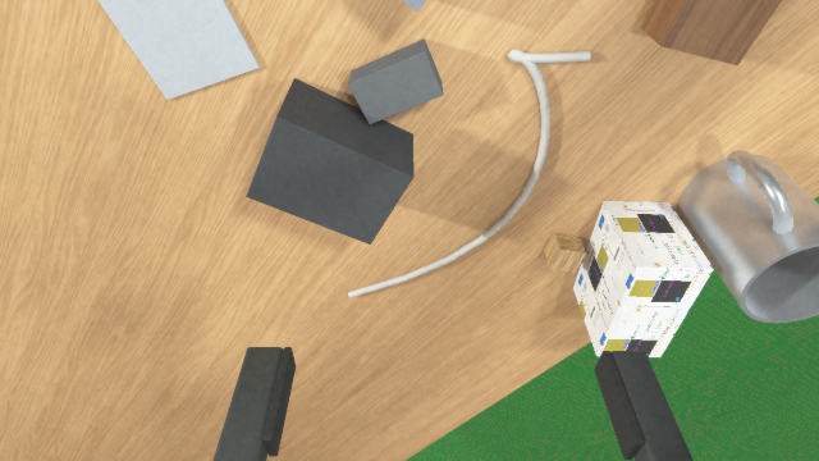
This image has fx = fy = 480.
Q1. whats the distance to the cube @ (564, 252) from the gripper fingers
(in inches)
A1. 10.8 in

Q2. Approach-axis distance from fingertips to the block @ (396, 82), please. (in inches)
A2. 8.0 in

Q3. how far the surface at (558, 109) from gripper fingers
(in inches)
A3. 9.7 in

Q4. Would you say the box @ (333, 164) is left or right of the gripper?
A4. left

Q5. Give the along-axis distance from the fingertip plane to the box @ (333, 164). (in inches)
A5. 6.7 in

